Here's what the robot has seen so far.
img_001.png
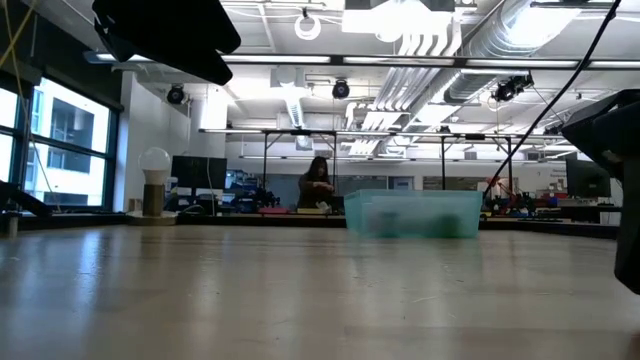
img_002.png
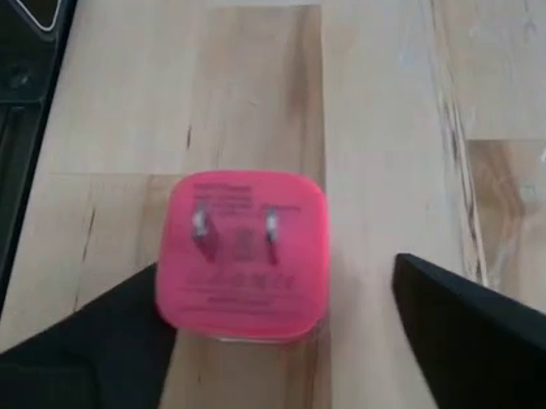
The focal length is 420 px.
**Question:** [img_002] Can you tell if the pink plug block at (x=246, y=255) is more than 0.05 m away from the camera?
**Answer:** Yes.

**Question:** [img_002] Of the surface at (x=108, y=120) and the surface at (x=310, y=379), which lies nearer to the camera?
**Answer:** The surface at (x=310, y=379).

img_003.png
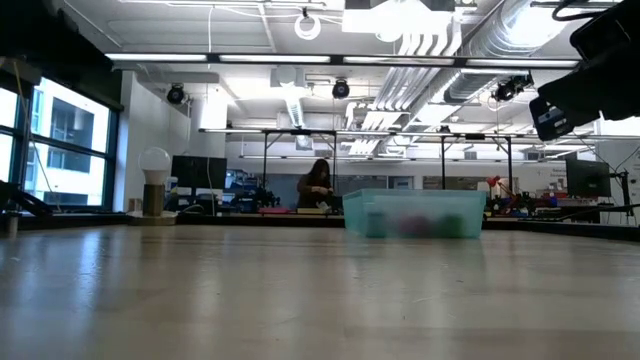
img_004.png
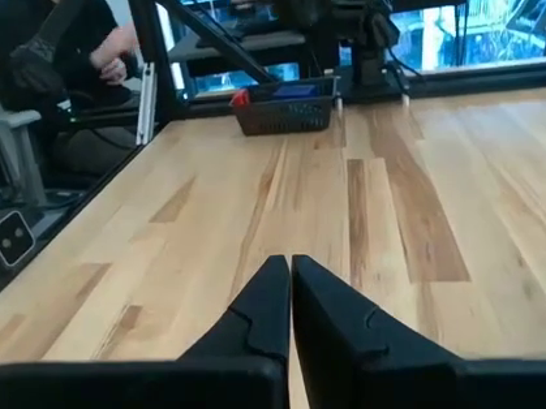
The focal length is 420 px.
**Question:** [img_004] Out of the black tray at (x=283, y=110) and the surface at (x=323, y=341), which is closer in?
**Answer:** The surface at (x=323, y=341).

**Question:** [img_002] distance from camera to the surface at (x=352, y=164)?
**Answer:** 0.133 m.

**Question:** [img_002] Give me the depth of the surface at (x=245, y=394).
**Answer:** 0.112 m.

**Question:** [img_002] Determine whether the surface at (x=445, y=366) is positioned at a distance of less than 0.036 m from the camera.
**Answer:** No.

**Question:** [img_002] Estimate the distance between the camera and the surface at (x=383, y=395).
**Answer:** 0.111 m.

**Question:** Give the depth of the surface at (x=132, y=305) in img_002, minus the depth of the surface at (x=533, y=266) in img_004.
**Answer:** -0.248 m.

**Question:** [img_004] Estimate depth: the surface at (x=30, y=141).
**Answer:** 1.355 m.

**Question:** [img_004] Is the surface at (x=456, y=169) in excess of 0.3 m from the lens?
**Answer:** Yes.

